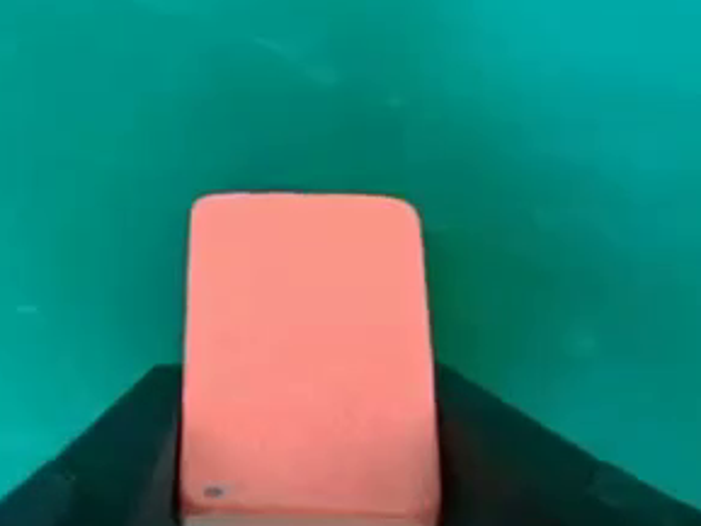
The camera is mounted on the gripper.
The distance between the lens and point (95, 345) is 12 cm.
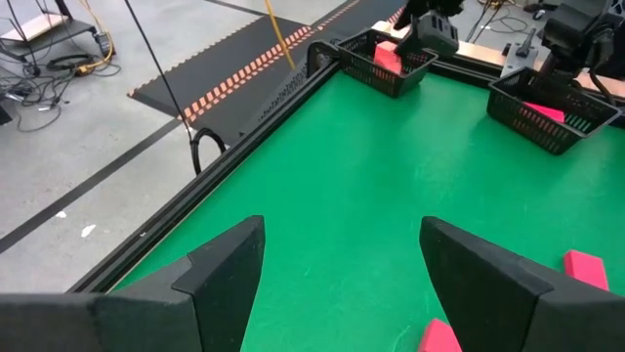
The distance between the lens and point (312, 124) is 51 cm.
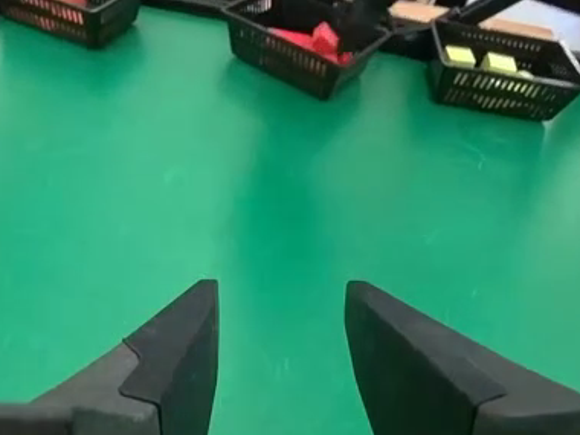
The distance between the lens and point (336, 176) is 45 cm.
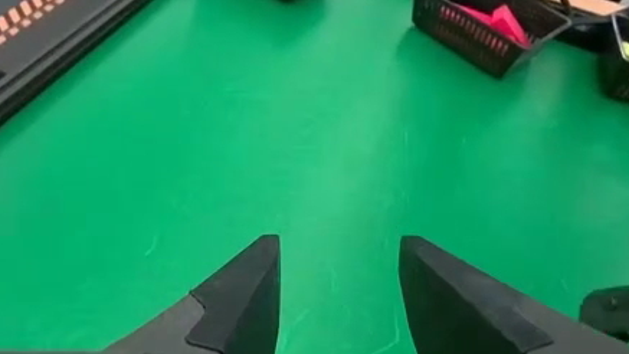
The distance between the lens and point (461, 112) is 47 cm.
